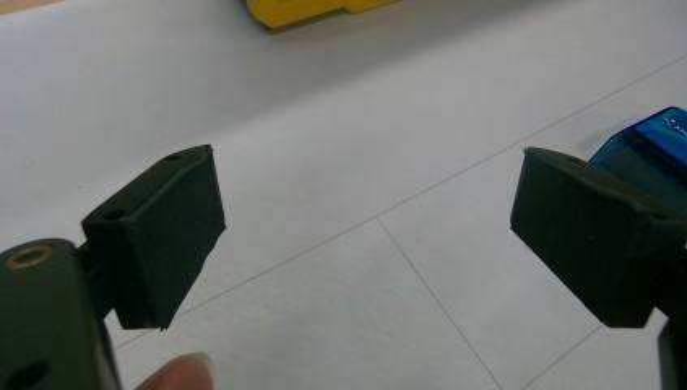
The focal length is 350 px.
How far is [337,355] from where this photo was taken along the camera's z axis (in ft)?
0.460

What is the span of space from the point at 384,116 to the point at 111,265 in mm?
174

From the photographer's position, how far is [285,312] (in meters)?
0.149

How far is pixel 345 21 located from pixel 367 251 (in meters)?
0.192

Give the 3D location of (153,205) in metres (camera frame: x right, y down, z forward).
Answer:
(-0.038, 0.002, 0.070)

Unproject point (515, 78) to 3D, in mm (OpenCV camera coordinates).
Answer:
(116, -78, 235)

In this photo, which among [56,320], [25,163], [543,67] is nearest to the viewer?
[56,320]

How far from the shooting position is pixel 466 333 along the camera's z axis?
0.145 meters

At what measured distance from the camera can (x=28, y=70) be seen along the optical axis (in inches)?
9.31

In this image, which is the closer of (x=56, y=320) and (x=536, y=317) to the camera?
(x=56, y=320)

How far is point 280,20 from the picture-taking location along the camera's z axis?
0.249 meters

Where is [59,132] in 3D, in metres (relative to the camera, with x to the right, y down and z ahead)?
(-0.168, -0.037, 0.205)

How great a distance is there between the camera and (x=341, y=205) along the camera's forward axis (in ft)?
0.584

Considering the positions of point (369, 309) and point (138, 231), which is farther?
point (369, 309)

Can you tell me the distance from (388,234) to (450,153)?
0.064 m

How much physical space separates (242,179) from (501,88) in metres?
0.174

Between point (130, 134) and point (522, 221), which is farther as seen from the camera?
point (130, 134)

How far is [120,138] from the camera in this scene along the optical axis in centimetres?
20.2

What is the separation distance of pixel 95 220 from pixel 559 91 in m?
0.260

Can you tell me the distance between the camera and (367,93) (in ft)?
0.739

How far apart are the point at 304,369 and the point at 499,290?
90 millimetres

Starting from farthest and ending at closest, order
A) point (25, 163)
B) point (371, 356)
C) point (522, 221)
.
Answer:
point (25, 163) > point (371, 356) > point (522, 221)

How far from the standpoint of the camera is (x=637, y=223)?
63 mm
